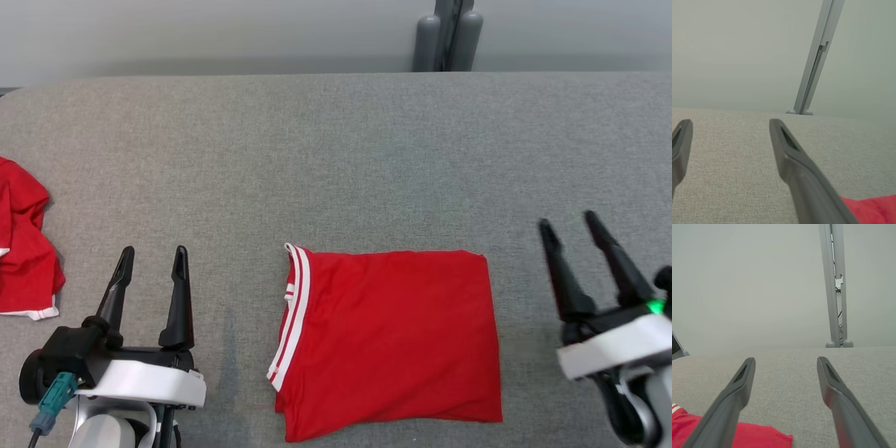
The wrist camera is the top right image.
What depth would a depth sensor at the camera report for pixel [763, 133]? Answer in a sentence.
The depth of pixel [763, 133] is 35.5 cm.
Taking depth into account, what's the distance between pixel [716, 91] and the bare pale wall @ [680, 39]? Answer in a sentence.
The vector from pixel [716, 91] to the bare pale wall @ [680, 39] has a length of 21.2 cm.
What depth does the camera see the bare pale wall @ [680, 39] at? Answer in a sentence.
The photo places the bare pale wall @ [680, 39] at a depth of 55.6 cm.
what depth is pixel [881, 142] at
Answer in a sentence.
The photo places pixel [881, 142] at a depth of 42.4 cm.
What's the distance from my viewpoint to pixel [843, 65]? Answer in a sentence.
The camera sees pixel [843, 65] at a depth of 77.1 cm.
